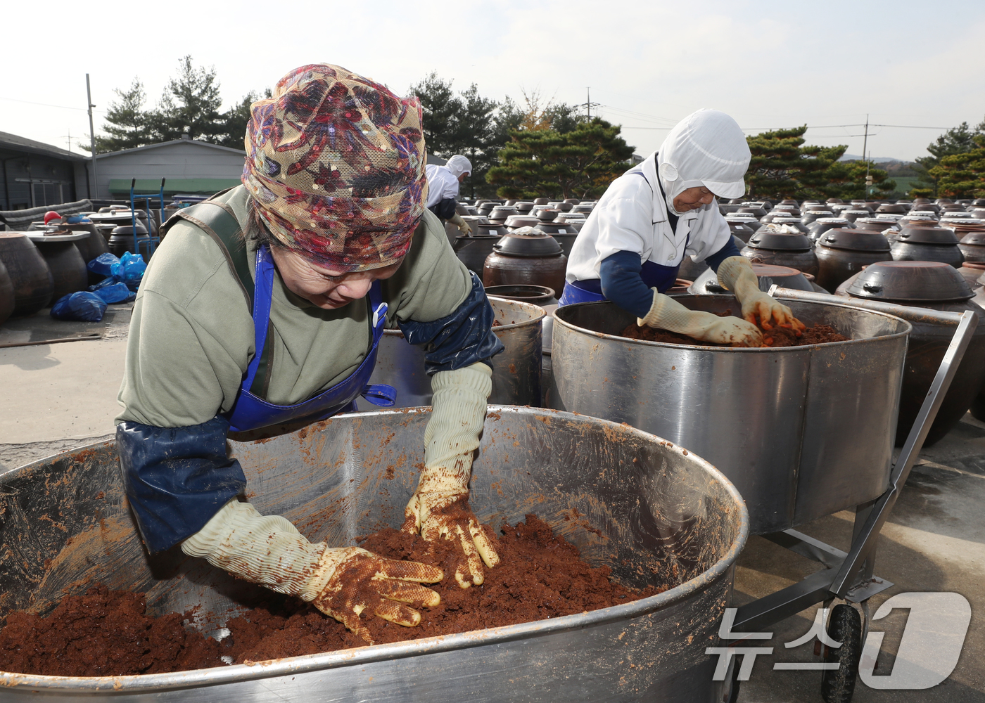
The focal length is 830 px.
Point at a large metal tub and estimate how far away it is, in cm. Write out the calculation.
Location: (748, 402)
Edge pixels: (554, 358), (893, 434)
Span in the image = sqrt((893 - 554)^2 + (434 - 358)^2) = 347 px
Real span: about 94.2 cm
Depth = focal length * real span / span in the image = 830 * 94.2 / 347 = 225.3 cm
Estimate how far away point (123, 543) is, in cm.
187.4
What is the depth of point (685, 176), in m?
2.819
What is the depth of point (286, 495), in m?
2.025
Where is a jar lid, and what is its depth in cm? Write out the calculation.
Location: (910, 282)
Edge pixels: (850, 280), (967, 284)
Span in the image = sqrt((967 - 850)^2 + (284 - 280)^2) = 117 px
Real span: about 52.2 cm
Depth = focal length * real span / span in the image = 830 * 52.2 / 117 = 370.3 cm
